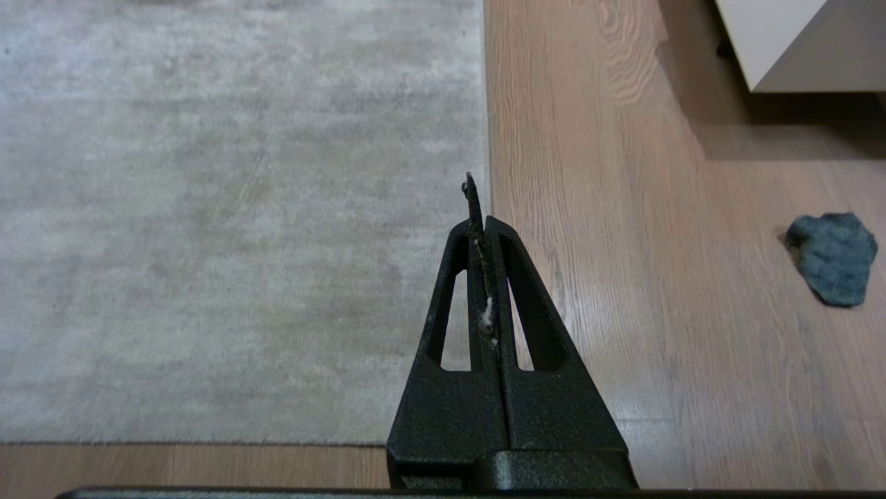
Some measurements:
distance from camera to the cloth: 742mm
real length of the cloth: 161mm
